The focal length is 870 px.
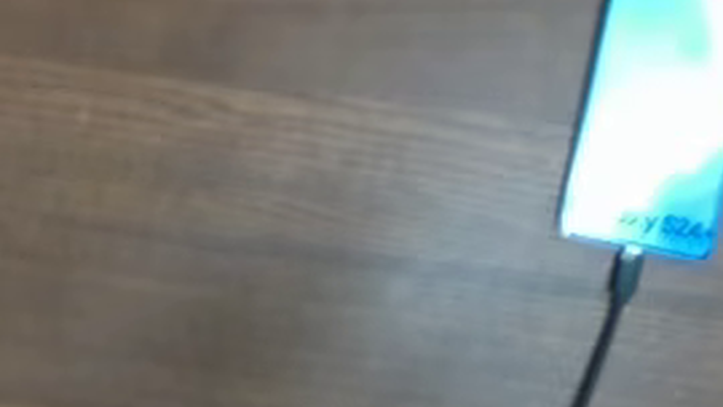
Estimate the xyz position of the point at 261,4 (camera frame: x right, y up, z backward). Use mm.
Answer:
(-48, 96, -429)

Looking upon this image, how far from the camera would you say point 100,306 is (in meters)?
0.414

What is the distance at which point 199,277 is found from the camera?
0.415 meters

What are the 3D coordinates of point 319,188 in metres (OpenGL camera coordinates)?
(-0.019, 0.007, -0.419)

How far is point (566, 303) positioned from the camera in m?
0.411

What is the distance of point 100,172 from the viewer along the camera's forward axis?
42.1cm

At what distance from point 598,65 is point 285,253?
17.5 cm

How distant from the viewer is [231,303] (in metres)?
0.414

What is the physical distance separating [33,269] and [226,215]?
93 mm

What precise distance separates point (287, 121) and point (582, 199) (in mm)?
145

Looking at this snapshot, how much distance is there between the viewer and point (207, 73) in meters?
0.426

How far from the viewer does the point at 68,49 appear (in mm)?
428

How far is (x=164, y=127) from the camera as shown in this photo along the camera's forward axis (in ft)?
1.387

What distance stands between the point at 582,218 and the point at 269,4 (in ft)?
0.600

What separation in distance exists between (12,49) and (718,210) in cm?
34.7

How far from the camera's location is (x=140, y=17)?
429 millimetres

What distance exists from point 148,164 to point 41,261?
0.219 feet

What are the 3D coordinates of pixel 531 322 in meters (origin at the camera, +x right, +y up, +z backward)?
(0.081, -0.057, -0.410)
